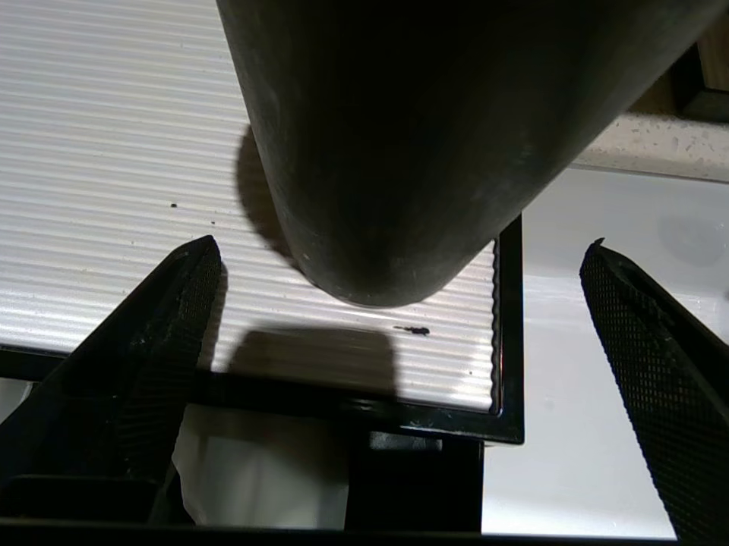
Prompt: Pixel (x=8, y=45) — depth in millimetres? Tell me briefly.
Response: Close to 175 mm.

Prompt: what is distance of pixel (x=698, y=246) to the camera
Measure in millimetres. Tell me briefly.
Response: About 332 mm from the camera.

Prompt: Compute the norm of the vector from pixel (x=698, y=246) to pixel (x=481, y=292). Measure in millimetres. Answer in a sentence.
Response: I get 264 mm.

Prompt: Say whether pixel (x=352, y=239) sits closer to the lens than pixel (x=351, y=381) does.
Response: yes

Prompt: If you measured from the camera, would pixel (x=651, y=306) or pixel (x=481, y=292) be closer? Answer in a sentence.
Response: Pixel (x=651, y=306) sits closer.

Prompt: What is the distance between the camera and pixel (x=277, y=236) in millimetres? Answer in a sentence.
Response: It's 151 mm away.

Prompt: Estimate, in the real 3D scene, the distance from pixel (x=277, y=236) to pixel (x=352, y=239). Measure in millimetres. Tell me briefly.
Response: ~58 mm

